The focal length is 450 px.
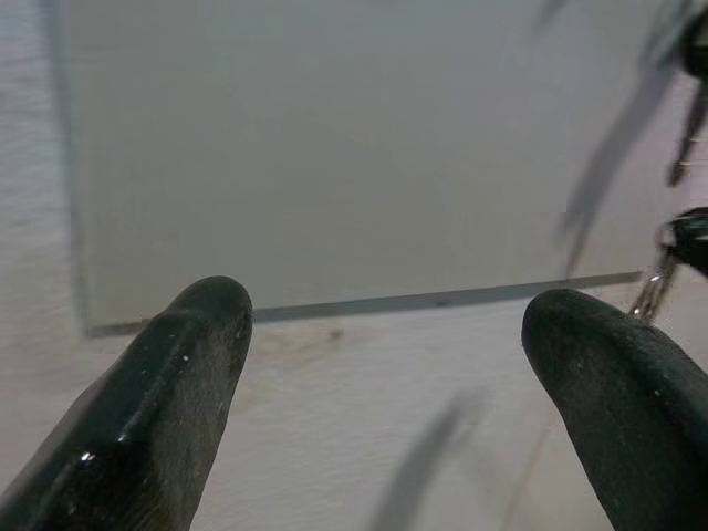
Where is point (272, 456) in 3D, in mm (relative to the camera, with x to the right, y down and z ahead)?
(-42, 90, 212)

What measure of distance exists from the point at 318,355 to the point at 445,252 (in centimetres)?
7.0

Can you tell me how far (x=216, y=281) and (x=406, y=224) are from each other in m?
0.10

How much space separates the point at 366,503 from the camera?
261 millimetres

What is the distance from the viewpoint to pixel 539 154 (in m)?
0.19

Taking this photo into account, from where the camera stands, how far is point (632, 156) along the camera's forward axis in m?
0.21

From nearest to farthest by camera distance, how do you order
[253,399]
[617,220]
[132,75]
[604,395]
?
[604,395] < [132,75] < [253,399] < [617,220]

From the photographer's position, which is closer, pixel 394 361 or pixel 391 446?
pixel 394 361

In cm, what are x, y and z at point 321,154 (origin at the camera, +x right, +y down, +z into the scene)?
(-1.3, -3.6, 14.9)

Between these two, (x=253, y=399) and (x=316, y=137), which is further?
(x=253, y=399)

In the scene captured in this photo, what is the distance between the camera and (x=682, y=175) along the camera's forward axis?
8.93 inches

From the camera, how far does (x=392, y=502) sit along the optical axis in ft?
0.89

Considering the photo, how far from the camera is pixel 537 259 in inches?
8.53

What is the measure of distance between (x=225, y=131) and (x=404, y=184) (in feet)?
0.22

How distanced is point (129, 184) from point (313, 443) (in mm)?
148

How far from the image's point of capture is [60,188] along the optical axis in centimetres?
12.5

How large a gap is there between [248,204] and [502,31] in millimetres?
104

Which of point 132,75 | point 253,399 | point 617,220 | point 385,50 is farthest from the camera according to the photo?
point 617,220

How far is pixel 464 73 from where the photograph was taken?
15.5cm

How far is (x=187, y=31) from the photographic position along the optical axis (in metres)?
0.12

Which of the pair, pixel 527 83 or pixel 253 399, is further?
pixel 253 399

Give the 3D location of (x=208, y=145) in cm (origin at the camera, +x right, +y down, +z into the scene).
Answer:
(-4.6, -3.5, 13.5)

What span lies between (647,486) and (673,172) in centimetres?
21.0
